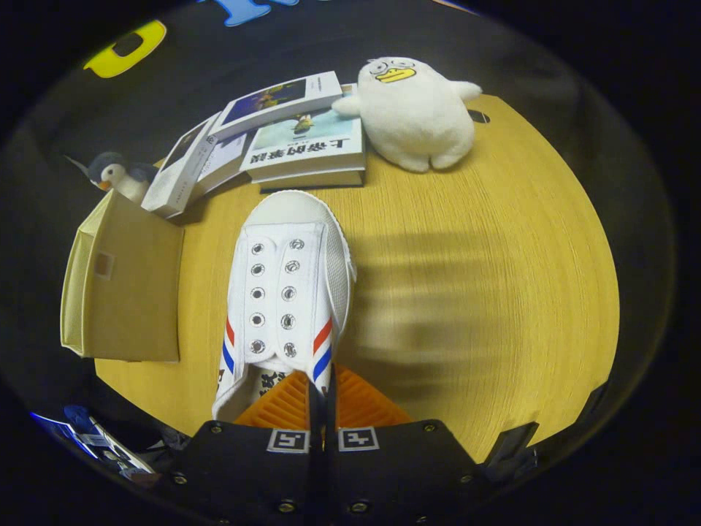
camera proximity the white canvas shoe @ (287, 285) vs the white plush duck @ (415, 113) = the white canvas shoe
the point at (464, 288) distance from viewpoint = 24.7 cm
the white plush duck @ (415, 113) to the white canvas shoe @ (287, 285) straight line = 25.2 cm
depth reading for the point at (201, 137) = 33.4 cm
distance from camera to the wooden table @ (491, 292) = 23.8 cm
